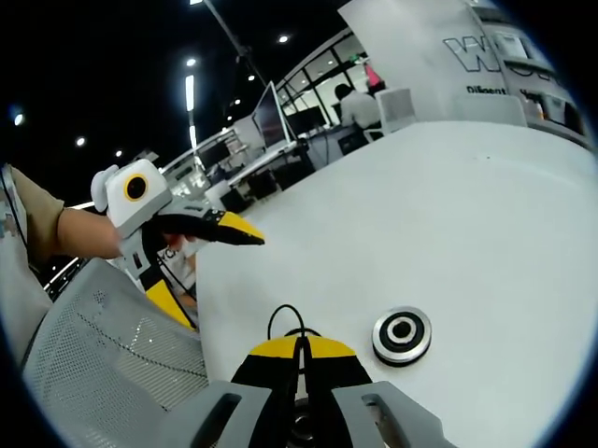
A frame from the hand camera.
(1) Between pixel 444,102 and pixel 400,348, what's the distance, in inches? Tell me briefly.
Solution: The real-world distance between pixel 444,102 and pixel 400,348 is approximately 97.6 in.
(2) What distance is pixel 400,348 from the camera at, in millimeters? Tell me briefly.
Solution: Pixel 400,348 lies at roughly 99 mm from the camera.
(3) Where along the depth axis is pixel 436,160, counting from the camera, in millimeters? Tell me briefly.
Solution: Pixel 436,160 appears at a camera distance of 336 mm.
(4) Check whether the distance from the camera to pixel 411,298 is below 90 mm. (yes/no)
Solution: No
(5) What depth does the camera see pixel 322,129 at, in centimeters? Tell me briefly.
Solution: Measured from the camera, pixel 322,129 is 228.5 cm away.
